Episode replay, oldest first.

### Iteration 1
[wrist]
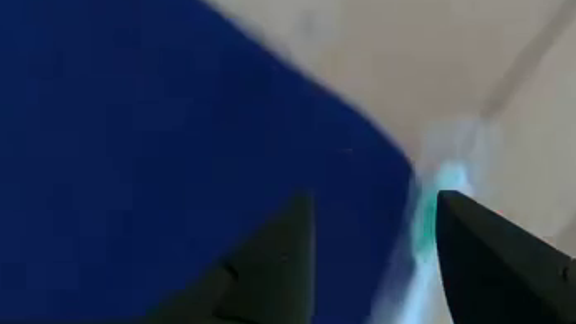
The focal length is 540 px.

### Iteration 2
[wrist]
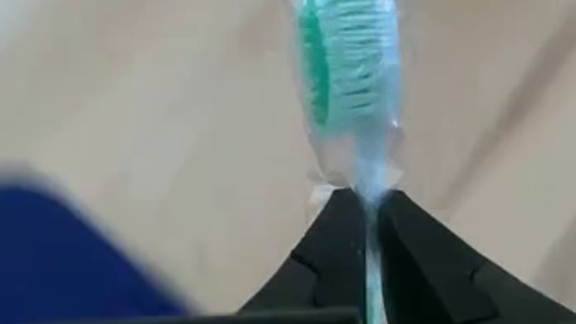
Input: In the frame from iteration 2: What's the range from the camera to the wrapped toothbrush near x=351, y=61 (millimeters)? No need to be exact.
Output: 108
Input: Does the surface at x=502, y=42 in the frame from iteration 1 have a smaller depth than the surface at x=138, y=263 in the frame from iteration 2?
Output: Yes.
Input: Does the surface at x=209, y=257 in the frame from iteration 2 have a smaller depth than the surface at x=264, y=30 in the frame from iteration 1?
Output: No.
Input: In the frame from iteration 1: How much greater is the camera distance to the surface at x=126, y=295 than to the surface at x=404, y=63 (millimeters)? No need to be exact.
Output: 30
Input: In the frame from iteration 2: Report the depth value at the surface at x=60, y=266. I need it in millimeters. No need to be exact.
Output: 212
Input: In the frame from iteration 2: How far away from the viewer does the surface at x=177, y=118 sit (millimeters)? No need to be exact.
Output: 215
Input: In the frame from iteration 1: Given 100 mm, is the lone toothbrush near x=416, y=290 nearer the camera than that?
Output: No.
